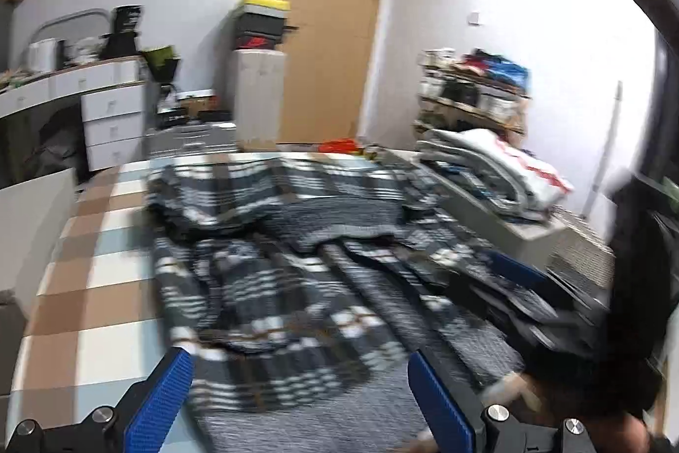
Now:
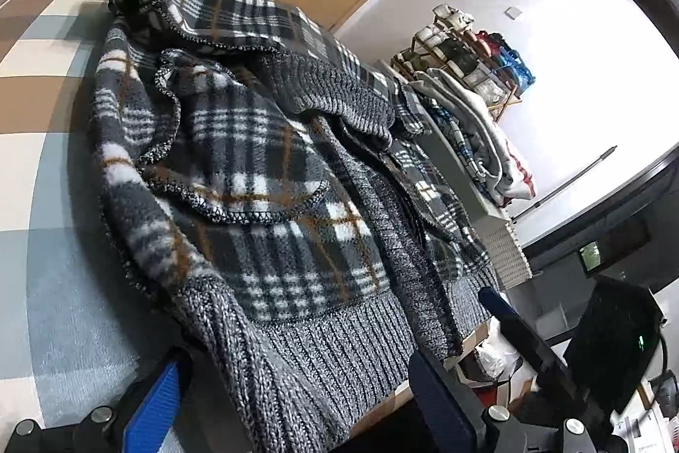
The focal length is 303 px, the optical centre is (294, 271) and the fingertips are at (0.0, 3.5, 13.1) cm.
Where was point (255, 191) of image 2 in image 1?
[270, 327]
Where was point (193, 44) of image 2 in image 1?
[213, 231]
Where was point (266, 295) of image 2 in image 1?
[290, 390]
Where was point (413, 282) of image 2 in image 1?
[425, 347]
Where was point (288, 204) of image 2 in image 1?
[296, 328]
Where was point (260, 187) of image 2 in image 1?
[273, 324]
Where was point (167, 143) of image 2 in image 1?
[209, 315]
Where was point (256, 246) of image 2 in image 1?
[279, 361]
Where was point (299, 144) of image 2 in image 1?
[300, 282]
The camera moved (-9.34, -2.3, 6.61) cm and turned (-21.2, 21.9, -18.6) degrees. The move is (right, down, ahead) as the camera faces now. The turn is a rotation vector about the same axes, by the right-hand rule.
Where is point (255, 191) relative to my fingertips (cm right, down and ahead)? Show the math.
In image 1: (270, 327)
Lens distortion: small
With the camera's turn undone = (270, 327) rotated by (21.2, -21.9, 18.6) degrees = (144, 181)
Parallax in x = 144 - 255 = -111 px
Pixels from centre = 144 - 294 = -150 px
Depth = (focal length * move right - pixels from centre * move ahead) / parallax = (303 * (-9.34) - (-150) * 6.61) / (-111) = (-2830.02 - (-991.5)) / (-111) = -1838.52 / (-111) = 16.6 cm
Right of the camera = (x - centre x) * depth / focal length = (255 - 294) * 16.6 / 303 = -2.1 cm
Down from the camera = (y - centre y) * depth / focal length = (191 - 271) * 16.6 / 303 = -4.4 cm
From the fingertips = (right, down, depth) - fingertips = (-2.1, -4.4, 16.6) - (0.0, 3.5, 13.1) = (-2.1, -7.9, 3.5) cm
Between the fingers? no
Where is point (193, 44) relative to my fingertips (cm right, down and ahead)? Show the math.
In image 1: (213, 231)
Lens distortion: too large to triangulate
Depth by eye ≈ 19.4 cm
Right of the camera ≈ -8.7 cm
Down from the camera ≈ -19.4 cm
From the fingertips = (right, down, depth) - fingertips = (-8.7, -19.4, 19.4) - (0.0, 3.5, 13.1) = (-8.7, -22.9, 6.3) cm
Between the fingers? no
